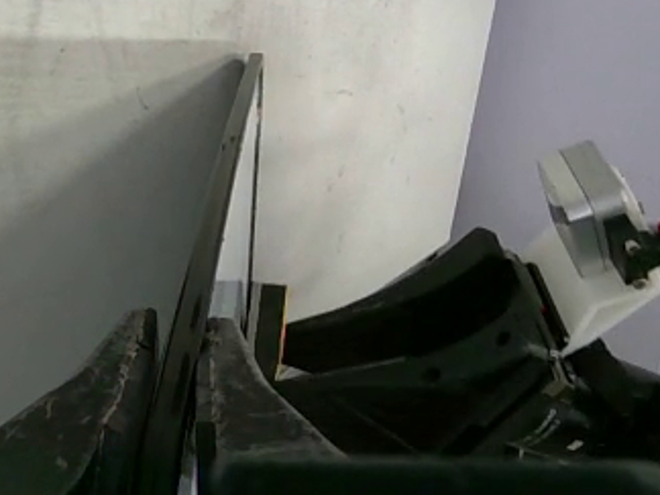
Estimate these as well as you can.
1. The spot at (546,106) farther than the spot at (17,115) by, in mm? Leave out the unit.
585
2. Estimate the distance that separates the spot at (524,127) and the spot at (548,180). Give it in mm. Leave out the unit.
504
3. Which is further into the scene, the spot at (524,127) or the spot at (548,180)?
spot at (524,127)
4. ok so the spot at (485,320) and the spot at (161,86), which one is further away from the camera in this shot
spot at (485,320)
